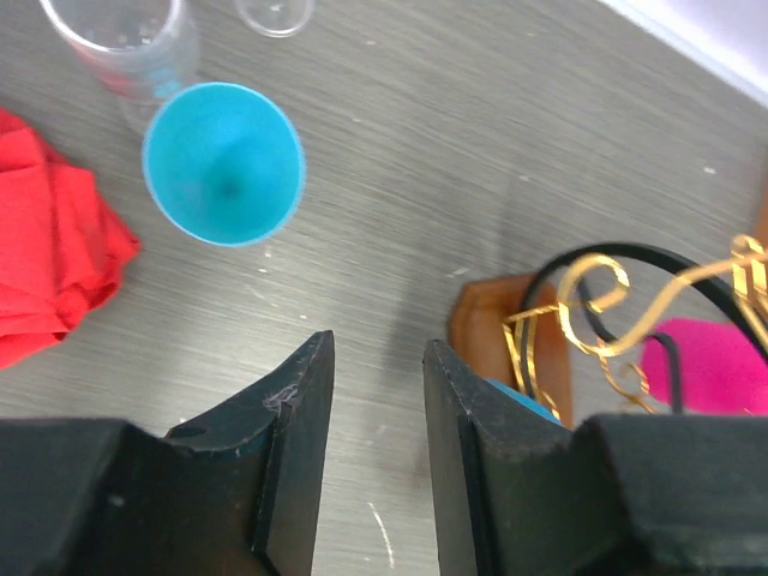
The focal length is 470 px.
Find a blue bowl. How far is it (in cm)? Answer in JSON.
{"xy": [222, 155], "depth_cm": 32.9}
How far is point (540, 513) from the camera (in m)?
0.051
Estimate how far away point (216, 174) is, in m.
0.345
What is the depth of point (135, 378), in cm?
39.4
